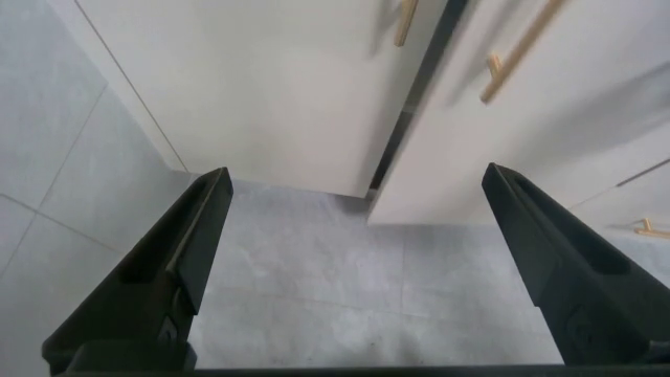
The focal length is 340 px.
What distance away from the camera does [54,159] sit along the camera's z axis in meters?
0.433

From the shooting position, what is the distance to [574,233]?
9.1 centimetres

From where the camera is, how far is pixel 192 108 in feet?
1.708

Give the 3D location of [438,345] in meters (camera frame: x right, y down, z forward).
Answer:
(0.233, 0.344, 0.757)

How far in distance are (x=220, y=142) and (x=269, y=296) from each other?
0.369 metres

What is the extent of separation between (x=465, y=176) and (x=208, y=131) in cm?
45.5

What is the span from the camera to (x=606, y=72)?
37.1cm

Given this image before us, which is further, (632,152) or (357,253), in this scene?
(357,253)

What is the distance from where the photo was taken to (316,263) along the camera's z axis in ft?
2.670

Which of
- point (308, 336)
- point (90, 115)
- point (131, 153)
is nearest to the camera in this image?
point (90, 115)

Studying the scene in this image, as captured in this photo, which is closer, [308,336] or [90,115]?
[90,115]

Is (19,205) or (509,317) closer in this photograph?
(19,205)

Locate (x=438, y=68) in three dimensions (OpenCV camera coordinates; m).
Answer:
(0.123, -0.144, 0.402)

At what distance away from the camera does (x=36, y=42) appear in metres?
0.375

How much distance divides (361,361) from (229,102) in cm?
59.3

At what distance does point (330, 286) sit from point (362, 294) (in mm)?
78

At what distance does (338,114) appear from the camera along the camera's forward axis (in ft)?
1.626

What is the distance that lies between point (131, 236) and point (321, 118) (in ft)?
1.405

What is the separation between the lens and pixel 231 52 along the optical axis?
407 millimetres

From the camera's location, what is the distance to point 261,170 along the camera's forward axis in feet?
2.241

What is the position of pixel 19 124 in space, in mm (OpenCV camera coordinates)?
(-348, -73, 375)

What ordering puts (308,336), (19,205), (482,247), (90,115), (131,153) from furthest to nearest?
(482,247) → (308,336) → (131,153) → (90,115) → (19,205)

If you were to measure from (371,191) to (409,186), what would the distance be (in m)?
0.124
